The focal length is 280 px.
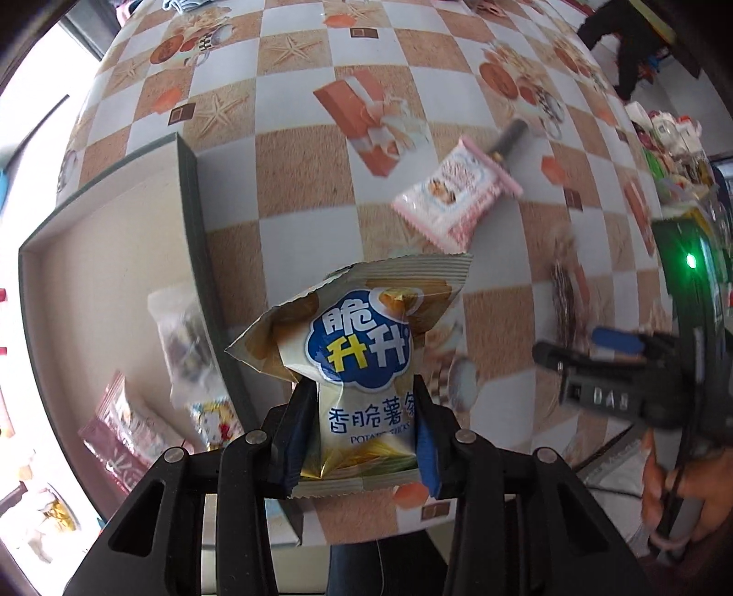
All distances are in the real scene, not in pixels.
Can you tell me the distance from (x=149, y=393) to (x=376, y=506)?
0.193m

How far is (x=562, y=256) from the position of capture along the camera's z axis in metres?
0.188

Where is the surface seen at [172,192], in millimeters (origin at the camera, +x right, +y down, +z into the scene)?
(-132, -84, 153)

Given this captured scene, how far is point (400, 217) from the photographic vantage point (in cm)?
17.4

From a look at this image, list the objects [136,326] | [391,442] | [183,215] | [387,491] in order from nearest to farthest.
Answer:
[391,442] < [183,215] < [136,326] < [387,491]

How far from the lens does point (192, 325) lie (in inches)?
5.64

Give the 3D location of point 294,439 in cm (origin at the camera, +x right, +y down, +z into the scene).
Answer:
(-2.0, 3.8, 7.7)

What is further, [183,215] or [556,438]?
[556,438]

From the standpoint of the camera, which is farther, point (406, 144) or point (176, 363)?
point (406, 144)

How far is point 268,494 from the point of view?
2.49 inches

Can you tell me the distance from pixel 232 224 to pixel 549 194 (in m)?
0.247

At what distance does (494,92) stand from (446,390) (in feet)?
0.854

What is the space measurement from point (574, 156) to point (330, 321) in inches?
11.29

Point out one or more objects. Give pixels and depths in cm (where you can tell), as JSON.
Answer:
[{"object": "pink-red packet", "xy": [124, 436]}, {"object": "pink biscuit packet", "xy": [454, 197], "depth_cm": 15.9}, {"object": "bench", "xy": [293, 193], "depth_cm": 16.6}, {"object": "open box", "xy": [190, 220], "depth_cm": 13.7}, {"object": "clear packet", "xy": [183, 339]}, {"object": "potato stick bag", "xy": [362, 362], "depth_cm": 8.7}]

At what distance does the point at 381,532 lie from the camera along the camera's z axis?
186 millimetres

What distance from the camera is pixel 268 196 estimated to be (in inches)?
6.46

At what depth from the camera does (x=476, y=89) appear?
17.3 cm

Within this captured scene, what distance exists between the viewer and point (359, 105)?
0.166 meters
